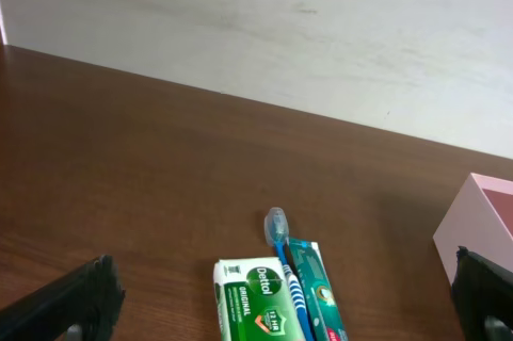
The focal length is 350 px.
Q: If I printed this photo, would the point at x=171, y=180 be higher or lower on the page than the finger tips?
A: The point at x=171, y=180 is higher in the photo.
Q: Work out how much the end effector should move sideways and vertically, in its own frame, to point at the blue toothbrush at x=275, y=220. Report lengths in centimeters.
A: It's 1.3 centimeters to the left and 13.7 centimeters down.
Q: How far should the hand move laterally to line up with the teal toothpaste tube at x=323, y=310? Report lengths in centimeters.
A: 2.7 centimeters to the right or so.
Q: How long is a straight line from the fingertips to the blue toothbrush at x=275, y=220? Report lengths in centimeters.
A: I estimate 24.4 centimeters.
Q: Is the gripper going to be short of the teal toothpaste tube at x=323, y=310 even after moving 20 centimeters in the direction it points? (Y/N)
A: N
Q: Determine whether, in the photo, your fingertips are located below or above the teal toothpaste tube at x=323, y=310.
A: In the photo, the fingertips are above the teal toothpaste tube at x=323, y=310.
